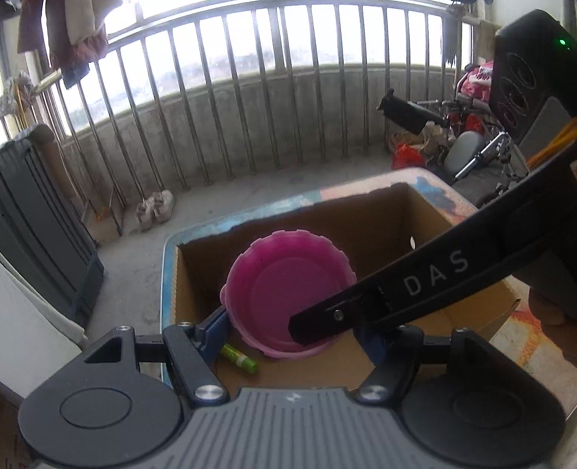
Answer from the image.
camera depth of the blue patterned cover at (440, 188)	0.448 m
additional distance the open cardboard box at (364, 218) beyond the green glue stick at (239, 360)	0.051 m
point-to-point distance point (159, 240)–the open cardboard box at (364, 218)	1.275 m
line length the wheelchair at (477, 141) to the green glue stick at (239, 360)	1.050 m
3D distance between the metal railing at (241, 102) and point (242, 80)	0.138 m
greater camera distance (the wheelchair at (477, 141), the metal railing at (241, 102))	The metal railing
point (159, 240) camera distance	1.367 m
closer one (point (242, 80), point (84, 258))	Point (84, 258)
